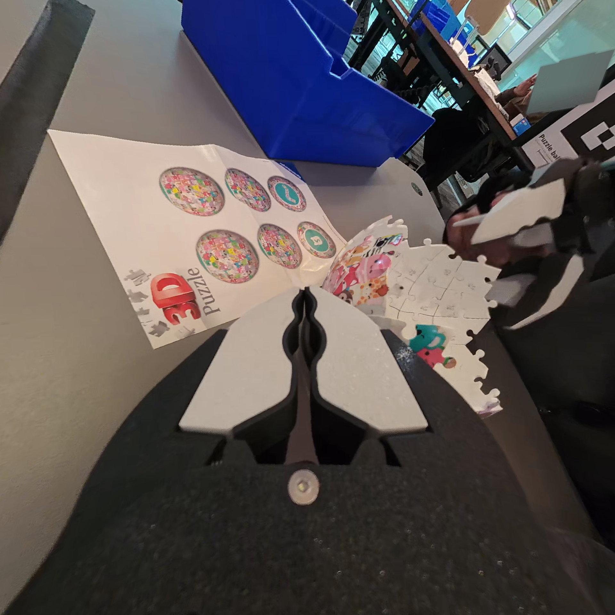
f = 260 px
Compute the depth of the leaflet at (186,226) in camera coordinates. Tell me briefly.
17.9 centimeters.
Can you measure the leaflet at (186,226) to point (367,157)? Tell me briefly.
That's roughly 32.2 centimeters.
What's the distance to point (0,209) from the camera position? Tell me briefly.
About 12.4 centimeters.
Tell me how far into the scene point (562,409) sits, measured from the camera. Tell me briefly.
Roughly 36.7 centimeters from the viewpoint.
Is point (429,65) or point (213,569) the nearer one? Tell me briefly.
I'd say point (213,569).
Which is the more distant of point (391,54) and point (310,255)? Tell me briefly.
My answer is point (391,54).
